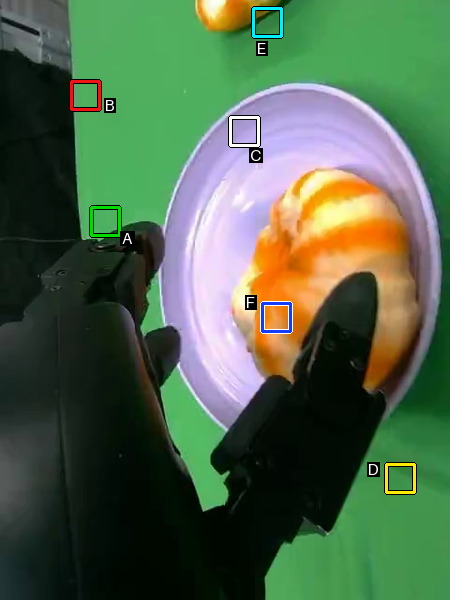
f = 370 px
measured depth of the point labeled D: 0.174 m
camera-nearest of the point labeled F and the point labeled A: the point labeled F
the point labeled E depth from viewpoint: 0.223 m
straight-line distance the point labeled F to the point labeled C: 0.125 m
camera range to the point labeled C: 0.223 m
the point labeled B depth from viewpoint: 0.435 m
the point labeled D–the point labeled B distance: 0.487 m
